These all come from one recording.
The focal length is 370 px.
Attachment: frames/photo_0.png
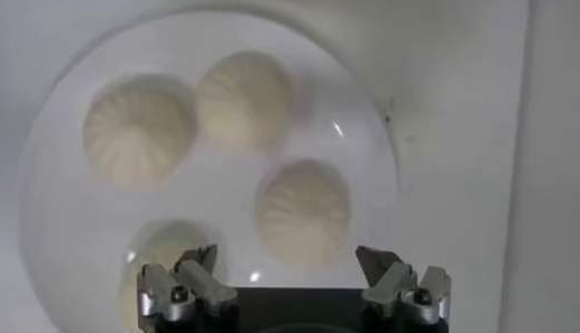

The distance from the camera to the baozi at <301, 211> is thirteen inches.
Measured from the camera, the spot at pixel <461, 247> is fifteen inches away.
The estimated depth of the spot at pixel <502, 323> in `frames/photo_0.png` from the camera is fifteen inches.
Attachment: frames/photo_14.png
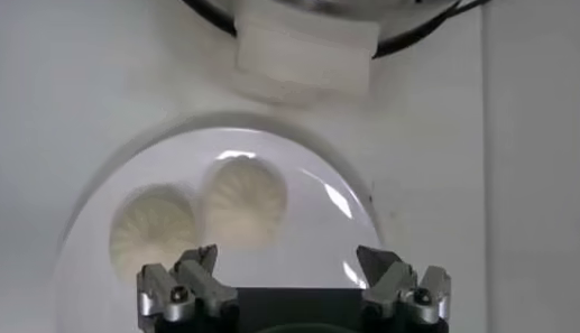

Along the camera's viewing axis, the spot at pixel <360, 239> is fifteen inches out.
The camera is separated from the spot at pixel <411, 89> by eighteen inches.
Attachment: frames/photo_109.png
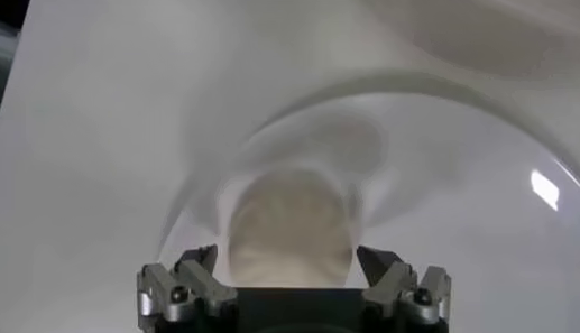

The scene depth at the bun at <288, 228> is nine inches.
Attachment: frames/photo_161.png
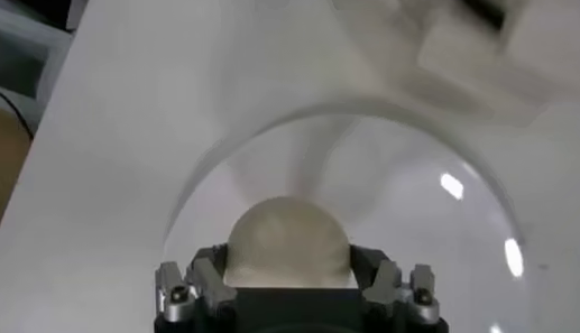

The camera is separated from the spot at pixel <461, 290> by thirteen inches.
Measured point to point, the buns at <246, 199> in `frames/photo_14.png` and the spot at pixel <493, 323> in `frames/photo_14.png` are thirteen inches apart.
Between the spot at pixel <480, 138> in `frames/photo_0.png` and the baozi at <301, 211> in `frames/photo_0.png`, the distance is eight inches.
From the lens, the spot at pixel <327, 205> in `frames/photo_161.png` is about thirteen inches away.
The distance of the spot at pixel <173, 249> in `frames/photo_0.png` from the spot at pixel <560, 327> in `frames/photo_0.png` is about sixteen inches.
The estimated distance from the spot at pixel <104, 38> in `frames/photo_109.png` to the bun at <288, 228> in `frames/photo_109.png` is seven inches.
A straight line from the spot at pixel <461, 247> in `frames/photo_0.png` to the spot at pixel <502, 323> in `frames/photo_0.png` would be four inches long.
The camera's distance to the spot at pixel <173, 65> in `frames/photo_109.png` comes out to ten inches.
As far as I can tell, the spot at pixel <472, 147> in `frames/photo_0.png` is fifteen inches from the camera.
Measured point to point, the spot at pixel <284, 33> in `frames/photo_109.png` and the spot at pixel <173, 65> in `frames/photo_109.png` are three inches apart.
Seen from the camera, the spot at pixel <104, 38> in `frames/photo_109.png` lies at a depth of ten inches.
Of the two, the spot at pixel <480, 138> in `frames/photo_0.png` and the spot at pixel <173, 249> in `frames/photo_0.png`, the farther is the spot at pixel <480, 138> in `frames/photo_0.png`.
